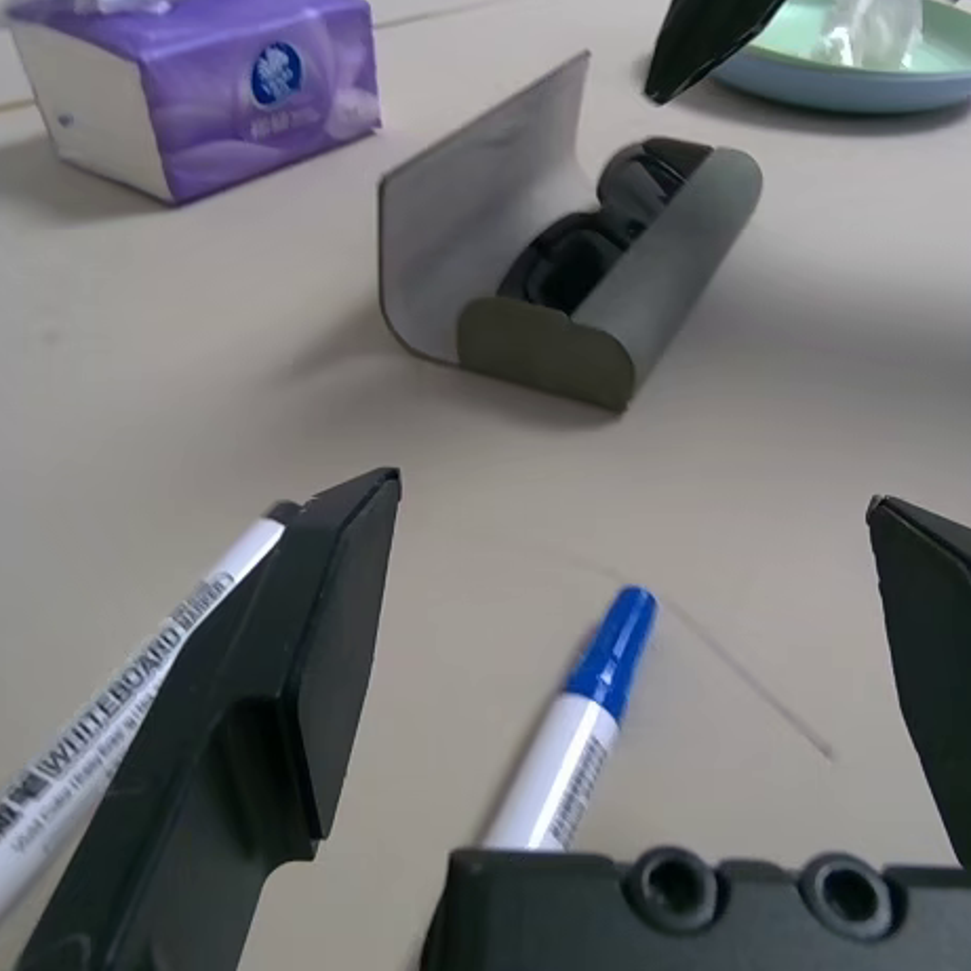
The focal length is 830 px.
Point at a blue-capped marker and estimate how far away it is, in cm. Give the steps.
Position in the image: (580, 729)
Edge pixels: (547, 710), (614, 741)
Span in the image = sqrt((614 - 547)^2 + (741 - 710)^2) = 74 px
Actual span ≈ 1.4 cm
Distance = focal length * actual span / span in the image = 830 * 1.4 / 74 = 15.7 cm
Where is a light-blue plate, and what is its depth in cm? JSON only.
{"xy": [870, 91], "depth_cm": 42.1}
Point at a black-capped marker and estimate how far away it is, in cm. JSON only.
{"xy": [91, 750], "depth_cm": 15.0}
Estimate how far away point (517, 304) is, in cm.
23.1
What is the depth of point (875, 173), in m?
0.382
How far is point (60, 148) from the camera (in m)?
0.362
